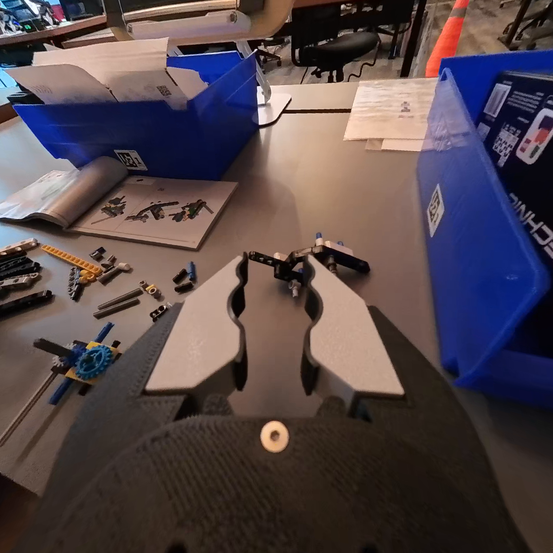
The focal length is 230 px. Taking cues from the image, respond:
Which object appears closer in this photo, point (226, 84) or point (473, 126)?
point (473, 126)

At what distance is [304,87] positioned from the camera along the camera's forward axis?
54.3 cm

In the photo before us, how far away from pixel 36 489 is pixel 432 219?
0.347 meters

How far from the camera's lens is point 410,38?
4.500ft

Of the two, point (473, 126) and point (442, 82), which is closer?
point (473, 126)

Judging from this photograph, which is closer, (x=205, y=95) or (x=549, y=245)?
(x=549, y=245)

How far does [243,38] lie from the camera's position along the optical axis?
333 mm

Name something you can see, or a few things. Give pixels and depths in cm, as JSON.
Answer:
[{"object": "black sub-assembly", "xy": [283, 267], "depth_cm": 20.3}, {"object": "open manual", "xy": [156, 209], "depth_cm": 30.3}, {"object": "blue bin", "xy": [478, 268], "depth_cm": 11.7}]

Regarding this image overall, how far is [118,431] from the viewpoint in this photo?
5.4 cm

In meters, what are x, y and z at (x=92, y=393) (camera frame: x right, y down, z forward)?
(-0.049, 0.031, 0.062)

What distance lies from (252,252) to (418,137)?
33.2cm

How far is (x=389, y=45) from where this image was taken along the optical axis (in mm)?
3324

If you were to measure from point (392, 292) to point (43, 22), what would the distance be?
120.07 inches

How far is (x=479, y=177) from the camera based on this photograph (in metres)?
0.125

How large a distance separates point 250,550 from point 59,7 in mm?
4240

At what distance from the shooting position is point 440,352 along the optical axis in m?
0.163

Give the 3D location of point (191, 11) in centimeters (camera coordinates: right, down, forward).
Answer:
(-12.2, -37.9, 33.2)

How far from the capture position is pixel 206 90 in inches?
10.35
